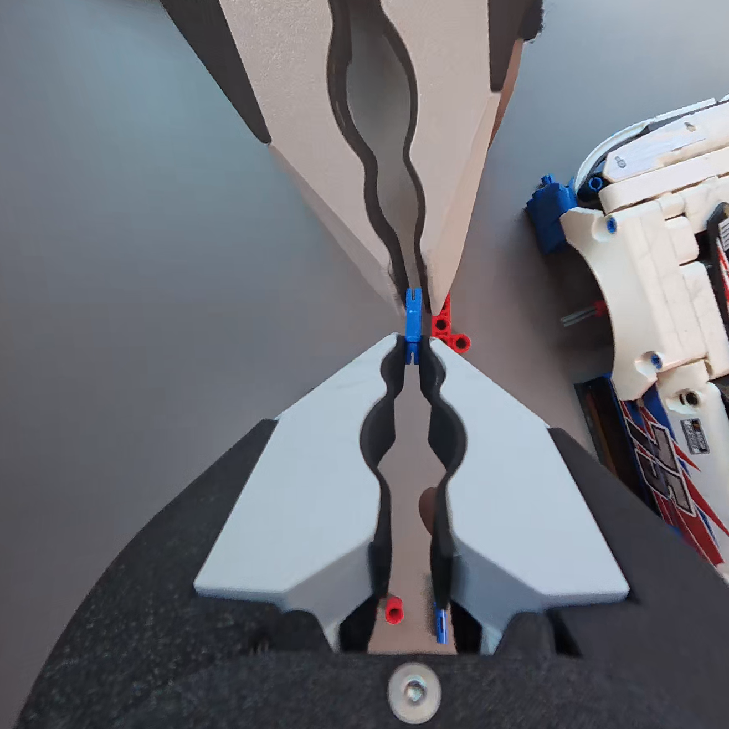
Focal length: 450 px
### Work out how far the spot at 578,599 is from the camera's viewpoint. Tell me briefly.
The depth of the spot at 578,599 is 2.3 inches.

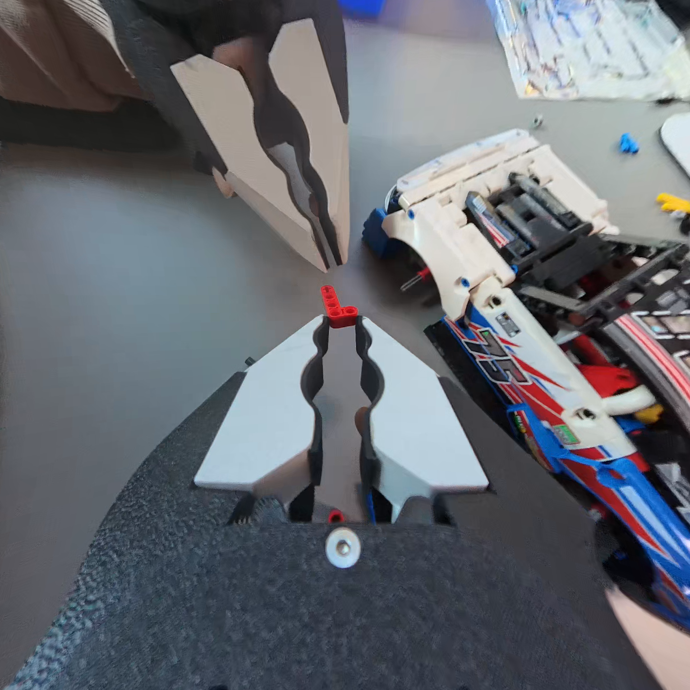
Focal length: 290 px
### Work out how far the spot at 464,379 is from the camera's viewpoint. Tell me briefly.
The depth of the spot at 464,379 is 6.8 inches.

